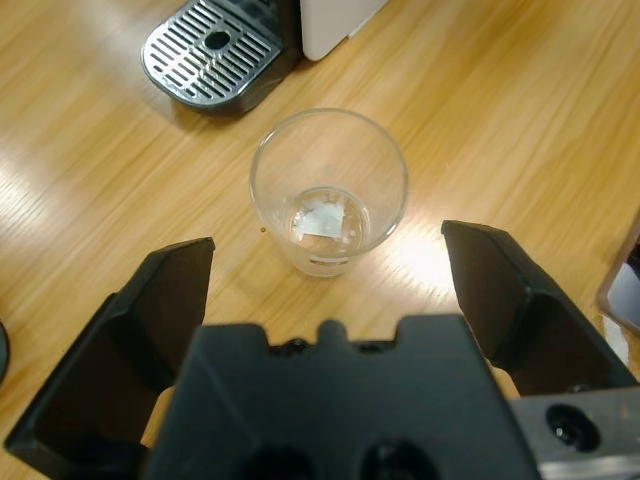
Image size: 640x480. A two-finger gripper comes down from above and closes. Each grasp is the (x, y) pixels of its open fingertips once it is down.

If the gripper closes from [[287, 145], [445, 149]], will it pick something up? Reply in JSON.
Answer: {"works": false, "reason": "finger_hits_object"}

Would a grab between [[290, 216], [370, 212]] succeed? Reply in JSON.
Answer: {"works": false, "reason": "too_narrow"}

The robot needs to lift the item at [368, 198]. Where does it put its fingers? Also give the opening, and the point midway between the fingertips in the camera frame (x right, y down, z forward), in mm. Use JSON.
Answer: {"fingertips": [[244, 191], [412, 214]], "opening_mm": 90, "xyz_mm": [1, -30, 157]}

